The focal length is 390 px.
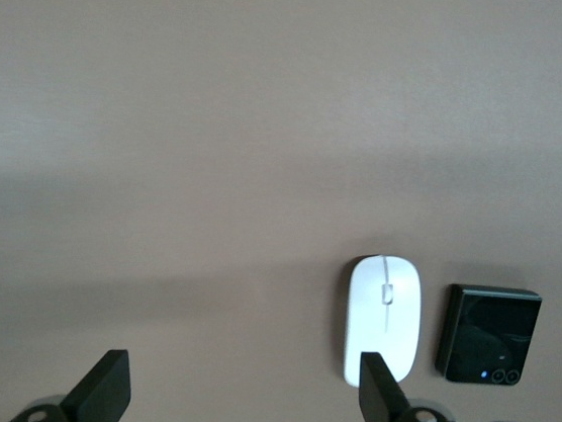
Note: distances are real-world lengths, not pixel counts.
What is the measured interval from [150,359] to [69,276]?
8.9cm

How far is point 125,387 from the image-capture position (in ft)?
0.477

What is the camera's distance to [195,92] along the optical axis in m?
0.277

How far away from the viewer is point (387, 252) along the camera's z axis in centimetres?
31.5

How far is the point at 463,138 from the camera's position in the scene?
0.308 metres

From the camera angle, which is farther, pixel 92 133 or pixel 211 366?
pixel 211 366

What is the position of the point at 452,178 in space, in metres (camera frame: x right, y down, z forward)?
(0.134, -0.025, 0.312)

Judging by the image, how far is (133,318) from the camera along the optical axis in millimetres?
295

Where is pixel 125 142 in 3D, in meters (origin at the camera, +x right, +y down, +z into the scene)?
(-0.110, -0.049, 0.276)

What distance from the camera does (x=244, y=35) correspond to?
27.6 cm

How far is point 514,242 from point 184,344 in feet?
0.929

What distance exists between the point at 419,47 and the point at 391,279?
0.173m

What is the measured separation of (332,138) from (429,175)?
0.083m

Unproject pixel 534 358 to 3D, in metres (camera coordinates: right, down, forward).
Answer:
(0.226, 0.132, 0.349)

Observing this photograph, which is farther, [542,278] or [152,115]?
[542,278]

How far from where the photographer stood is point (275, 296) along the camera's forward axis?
0.308m

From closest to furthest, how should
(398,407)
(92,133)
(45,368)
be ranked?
(398,407)
(92,133)
(45,368)

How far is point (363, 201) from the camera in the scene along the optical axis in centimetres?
30.6

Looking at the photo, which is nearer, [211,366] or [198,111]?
[198,111]

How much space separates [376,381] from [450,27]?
0.270 meters

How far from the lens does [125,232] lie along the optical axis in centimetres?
28.5

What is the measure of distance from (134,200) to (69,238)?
0.056 metres

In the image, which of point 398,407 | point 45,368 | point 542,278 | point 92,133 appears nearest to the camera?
point 398,407
